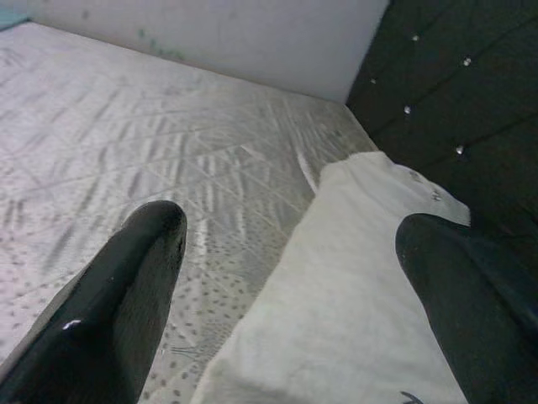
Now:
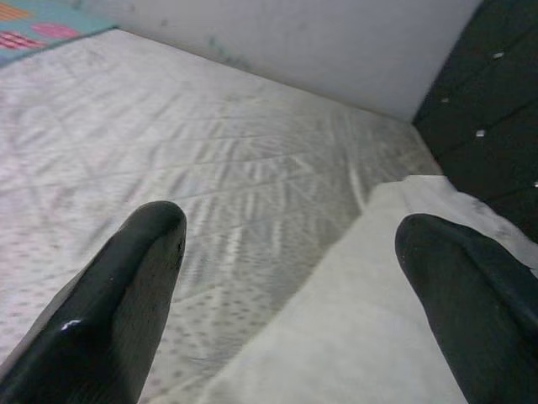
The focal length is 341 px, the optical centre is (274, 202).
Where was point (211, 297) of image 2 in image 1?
[190, 289]
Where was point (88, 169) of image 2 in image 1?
[35, 179]
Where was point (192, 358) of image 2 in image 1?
[184, 348]
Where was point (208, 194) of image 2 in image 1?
[168, 191]
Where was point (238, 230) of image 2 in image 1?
[203, 222]
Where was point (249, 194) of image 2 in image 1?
[207, 187]
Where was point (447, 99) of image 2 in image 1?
[375, 80]
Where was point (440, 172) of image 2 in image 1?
[376, 148]
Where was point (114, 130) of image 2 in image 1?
[54, 134]
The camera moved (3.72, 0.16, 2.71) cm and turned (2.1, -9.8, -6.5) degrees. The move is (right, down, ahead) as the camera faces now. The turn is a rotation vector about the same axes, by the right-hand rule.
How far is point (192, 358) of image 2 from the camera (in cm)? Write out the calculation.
In image 1: (184, 348)
Lens distortion: small
Corrected for the turn = (184, 348) rotated by (-2.1, 9.8, 6.5) degrees = (227, 350)
Shift in x = 227 - 192 = 35 px
Pixels from centre = 227 - 274 = -47 px
Depth = (focal length · move right - pixels from centre · move ahead) / shift = (341 · 3.72 - (-47) · 2.71) / 35 = (1268.52 - (-127.37)) / 35 = 1395.89 / 35 = 39.9 cm
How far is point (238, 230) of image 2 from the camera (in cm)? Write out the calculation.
In image 1: (203, 222)
Lens distortion: small
Corrected for the turn = (203, 222) rotated by (-2.1, 9.8, 6.5) degrees = (260, 229)
Shift in x = 260 - 238 = 22 px
Pixels from centre = 260 - 274 = -14 px
Depth = (focal length · move right - pixels from centre · move ahead) / shift = (341 · 3.72 - (-14) · 2.71) / 22 = (1268.52 - (-37.94)) / 22 = 1306.46 / 22 = 59.4 cm
